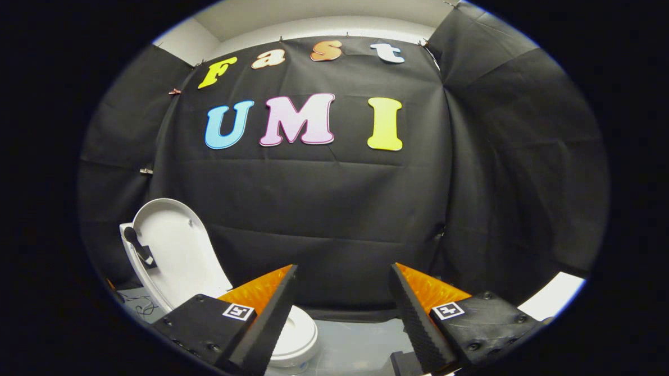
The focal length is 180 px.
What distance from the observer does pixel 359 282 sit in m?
0.709

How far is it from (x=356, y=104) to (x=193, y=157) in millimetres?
935

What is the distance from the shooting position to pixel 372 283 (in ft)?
2.309

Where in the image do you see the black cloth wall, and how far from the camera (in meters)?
(342, 209), 0.730 meters

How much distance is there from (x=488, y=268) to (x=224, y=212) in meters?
1.164

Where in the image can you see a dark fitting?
[139, 249]

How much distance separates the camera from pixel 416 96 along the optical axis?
2.394 ft

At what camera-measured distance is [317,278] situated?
0.723 metres

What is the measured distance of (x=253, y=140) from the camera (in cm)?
78.5

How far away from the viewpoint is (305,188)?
0.745 meters

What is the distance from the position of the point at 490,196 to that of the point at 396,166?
41.0 cm

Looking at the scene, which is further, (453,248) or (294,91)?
(294,91)

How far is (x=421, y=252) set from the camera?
2.306 ft

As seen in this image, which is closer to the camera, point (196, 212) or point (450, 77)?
point (450, 77)

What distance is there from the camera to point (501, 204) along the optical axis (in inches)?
17.53

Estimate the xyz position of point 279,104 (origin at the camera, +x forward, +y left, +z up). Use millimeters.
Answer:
(792, 276, 469)

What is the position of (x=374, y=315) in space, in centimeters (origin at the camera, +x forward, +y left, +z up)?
(69.2, -18.6, -72.8)

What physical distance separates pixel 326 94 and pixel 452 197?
2.588 feet
